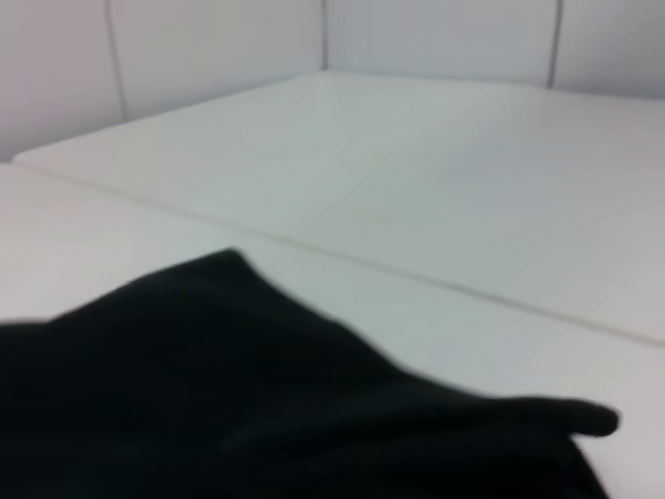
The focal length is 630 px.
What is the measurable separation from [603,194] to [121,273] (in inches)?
15.16

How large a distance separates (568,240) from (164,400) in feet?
0.984

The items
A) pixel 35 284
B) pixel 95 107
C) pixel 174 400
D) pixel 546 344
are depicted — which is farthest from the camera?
pixel 95 107

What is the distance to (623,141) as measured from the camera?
2.180 feet

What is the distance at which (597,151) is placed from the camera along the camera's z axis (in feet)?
2.091

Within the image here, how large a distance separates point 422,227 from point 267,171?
0.207m

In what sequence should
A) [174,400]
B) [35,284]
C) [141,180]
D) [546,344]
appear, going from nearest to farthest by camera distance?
[174,400], [546,344], [35,284], [141,180]

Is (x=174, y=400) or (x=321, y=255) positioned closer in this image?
(x=174, y=400)

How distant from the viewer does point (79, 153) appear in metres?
0.710

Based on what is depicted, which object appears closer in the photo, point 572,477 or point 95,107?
point 572,477

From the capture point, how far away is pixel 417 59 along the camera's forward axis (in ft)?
3.268

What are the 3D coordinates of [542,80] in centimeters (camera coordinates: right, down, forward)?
(28.6, -23.9, 89.1)

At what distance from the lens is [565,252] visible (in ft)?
1.421

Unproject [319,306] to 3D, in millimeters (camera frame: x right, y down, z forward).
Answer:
(-12, 33, 379)

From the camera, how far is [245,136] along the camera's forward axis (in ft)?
2.471

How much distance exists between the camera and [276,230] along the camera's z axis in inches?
19.29

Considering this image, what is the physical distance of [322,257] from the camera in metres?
0.443

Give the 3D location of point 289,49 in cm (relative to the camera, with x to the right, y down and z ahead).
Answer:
(-8.2, -33.2, 104.3)

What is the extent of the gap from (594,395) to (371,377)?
0.340ft

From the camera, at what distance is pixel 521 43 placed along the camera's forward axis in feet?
2.915

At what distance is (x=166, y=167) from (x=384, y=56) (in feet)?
1.679

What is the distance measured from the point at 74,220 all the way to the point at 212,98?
48.0 cm

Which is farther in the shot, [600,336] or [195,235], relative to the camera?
[195,235]
